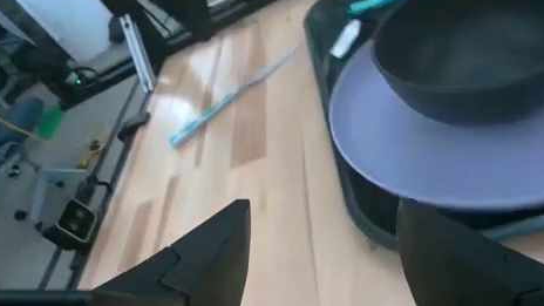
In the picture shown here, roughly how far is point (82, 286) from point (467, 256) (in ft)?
1.433

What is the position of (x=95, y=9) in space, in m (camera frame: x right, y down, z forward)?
(-1.857, -1.510, 4.064)

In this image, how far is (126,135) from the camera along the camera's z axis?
0.618 m

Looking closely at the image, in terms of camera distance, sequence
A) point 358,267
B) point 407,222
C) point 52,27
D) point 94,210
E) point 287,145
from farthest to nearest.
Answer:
point 52,27 > point 94,210 > point 287,145 > point 358,267 > point 407,222

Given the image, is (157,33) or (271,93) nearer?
(271,93)

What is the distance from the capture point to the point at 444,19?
31.8 centimetres

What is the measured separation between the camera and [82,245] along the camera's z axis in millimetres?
446

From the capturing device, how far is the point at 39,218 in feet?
7.925

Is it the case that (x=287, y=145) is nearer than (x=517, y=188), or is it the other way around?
(x=517, y=188)

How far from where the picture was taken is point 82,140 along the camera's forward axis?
9.621 feet

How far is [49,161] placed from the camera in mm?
2842

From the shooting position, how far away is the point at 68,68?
83.5cm

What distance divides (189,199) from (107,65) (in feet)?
1.896

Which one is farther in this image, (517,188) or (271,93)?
(271,93)

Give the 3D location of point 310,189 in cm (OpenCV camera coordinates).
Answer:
(3.5, 3.3, 34.7)

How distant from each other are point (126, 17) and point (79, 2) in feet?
12.841

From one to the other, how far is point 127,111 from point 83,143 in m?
2.491

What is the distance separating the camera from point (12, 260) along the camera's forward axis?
2272 mm

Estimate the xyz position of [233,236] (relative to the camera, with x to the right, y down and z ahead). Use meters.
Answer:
(-0.008, 0.018, 0.083)

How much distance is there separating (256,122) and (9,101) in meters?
2.896

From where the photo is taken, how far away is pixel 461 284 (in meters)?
0.072

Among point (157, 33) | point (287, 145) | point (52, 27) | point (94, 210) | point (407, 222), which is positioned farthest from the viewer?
point (52, 27)

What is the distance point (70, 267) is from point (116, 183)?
0.124 m
